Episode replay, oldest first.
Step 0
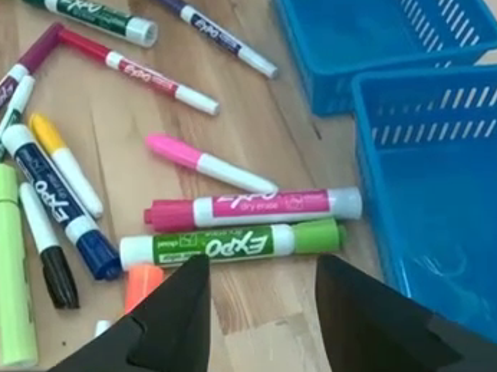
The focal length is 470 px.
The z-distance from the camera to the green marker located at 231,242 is 0.248 meters.
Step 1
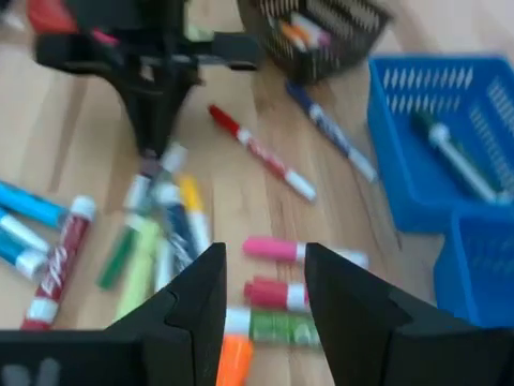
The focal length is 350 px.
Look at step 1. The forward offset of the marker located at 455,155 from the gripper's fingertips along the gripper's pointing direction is 0.182 meters.
